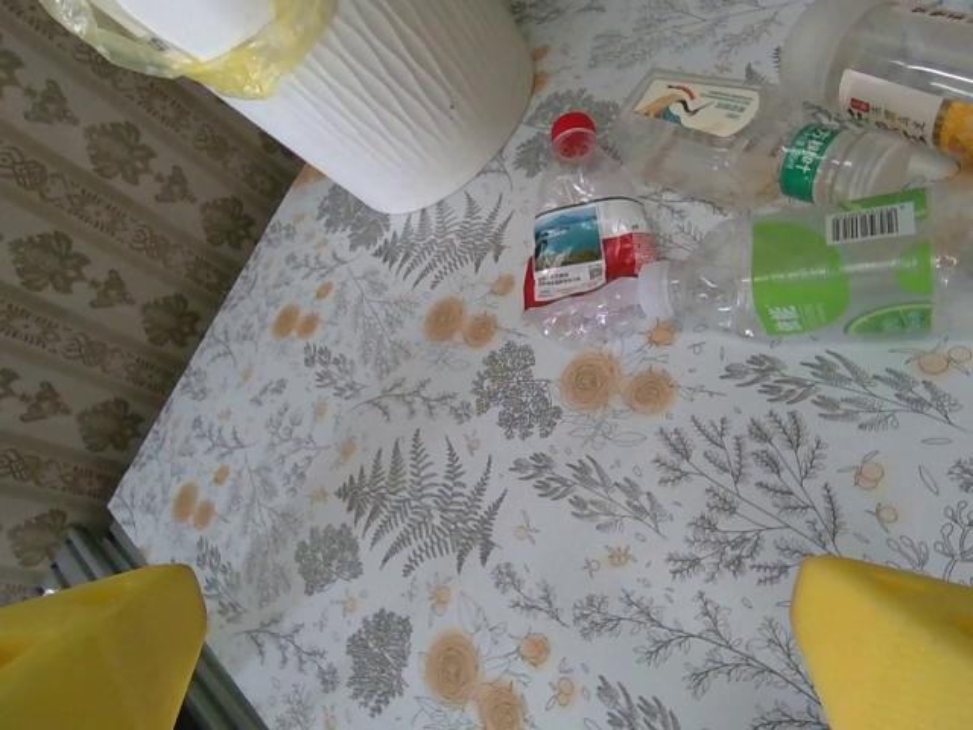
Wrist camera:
In terms of width, is the crushed red-labelled bottle at [593, 236] larger than 3.3 cm? Return JSON. -> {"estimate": true}
Is the crushed red-labelled bottle at [593, 236] closer to the camera or farther from it than the plastic bottle at [879, 265]? Return JSON. -> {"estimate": "farther"}
The crushed red-labelled bottle at [593, 236] is the destination. Which way should the plastic bottle at [879, 265] be pushed: left or right? Return JSON. -> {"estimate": "left"}
